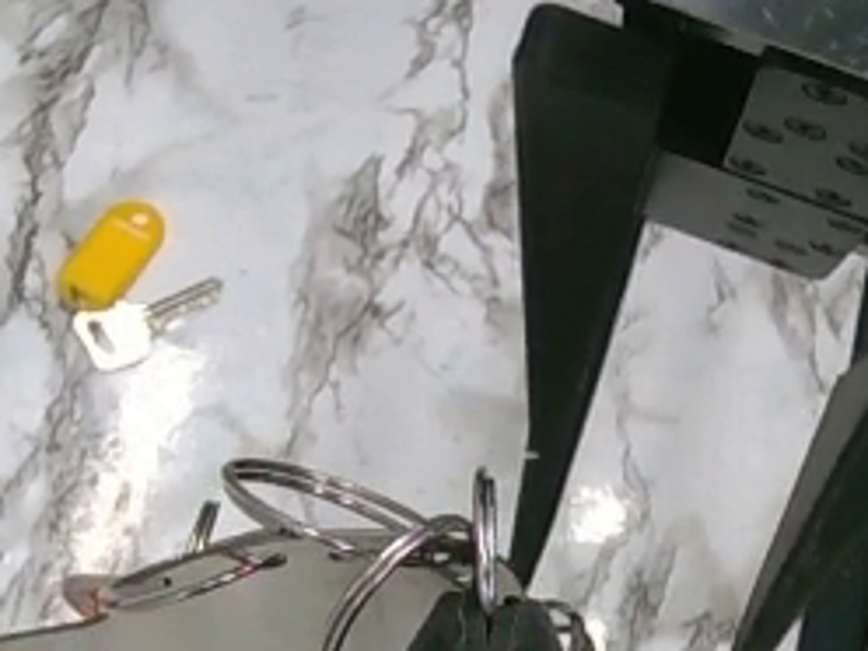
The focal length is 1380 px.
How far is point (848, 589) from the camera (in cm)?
52.9
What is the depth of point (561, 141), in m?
0.195
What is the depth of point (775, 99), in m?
0.192
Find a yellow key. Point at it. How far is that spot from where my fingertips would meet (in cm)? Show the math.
Where the fingertips would meet: pixel (493, 627), depth ≈ 14.9 cm
Yellow key: pixel (127, 236), depth ≈ 47.9 cm
Forward = object depth - fingertip depth = 47.9 - 14.9 = 33.0 cm
Right of the fingertips ≈ -14.2 cm
Down from the fingertips ≈ -9.5 cm
Total distance = √(forward² + right² + down²) = √(33.0² + (-14.2)² + (-9.5)²) = 37.2 cm
